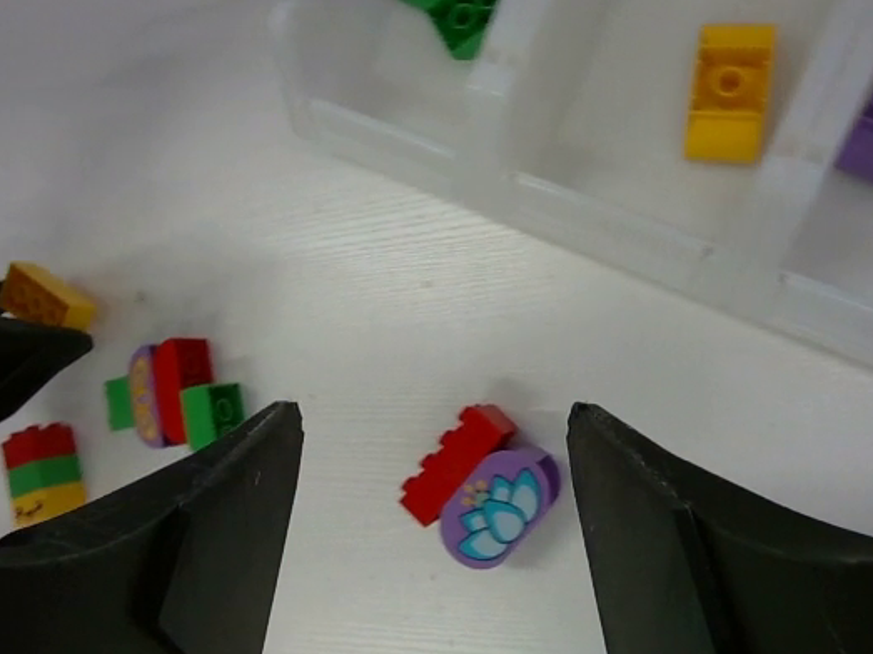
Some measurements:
To stop the orange-yellow brick @ <34, 294> from being pushed sideways into the green brick @ <212, 409>, which side of the orange-yellow brick @ <34, 294> should a stopper go on, right or left, as the camera sees it?
[a] left
[b] right
[b] right
Suppose the image is rotated so its left edge becomes the top edge. Would the green brick @ <212, 409> be above or below the orange-yellow brick @ <34, 294>?
[a] above
[b] below
[b] below
With y measured upward from the image's bottom edge, is the y of the orange-yellow brick @ <34, 294> greater than the y of the purple brick @ <513, 486>?
[a] no
[b] yes
[b] yes
